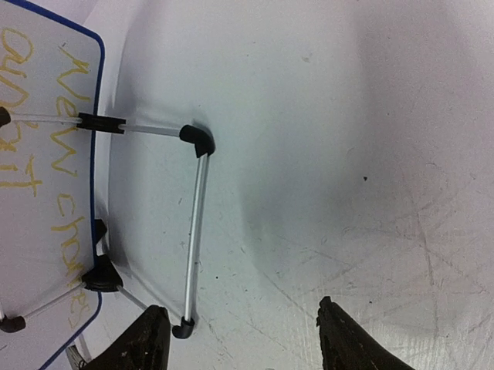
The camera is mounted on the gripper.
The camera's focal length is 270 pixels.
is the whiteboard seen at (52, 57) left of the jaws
Yes

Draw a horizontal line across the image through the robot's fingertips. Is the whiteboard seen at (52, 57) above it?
Yes.

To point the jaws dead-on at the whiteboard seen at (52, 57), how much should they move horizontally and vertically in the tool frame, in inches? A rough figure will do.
Move 5 in to the left and 4 in up.

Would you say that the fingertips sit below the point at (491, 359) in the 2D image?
No.

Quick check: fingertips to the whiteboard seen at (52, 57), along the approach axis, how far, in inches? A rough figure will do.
It's 4 in.

